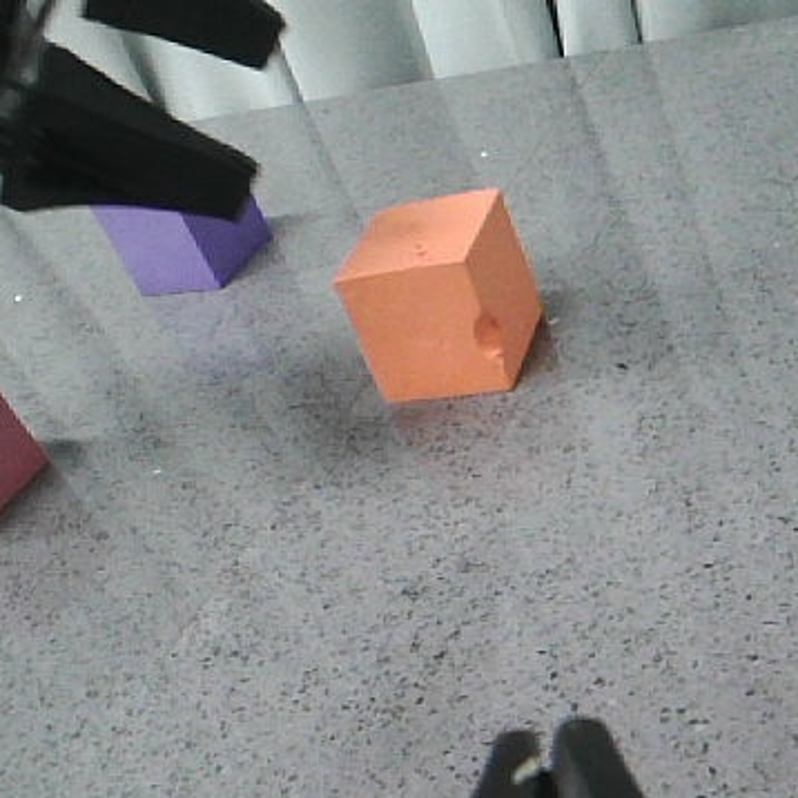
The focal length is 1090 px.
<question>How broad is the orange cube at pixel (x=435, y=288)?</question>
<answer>approximately 8 centimeters</answer>
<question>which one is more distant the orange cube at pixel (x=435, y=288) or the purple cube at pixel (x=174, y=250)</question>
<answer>the purple cube</answer>
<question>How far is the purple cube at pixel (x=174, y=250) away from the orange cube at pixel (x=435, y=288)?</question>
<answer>approximately 25 centimeters</answer>
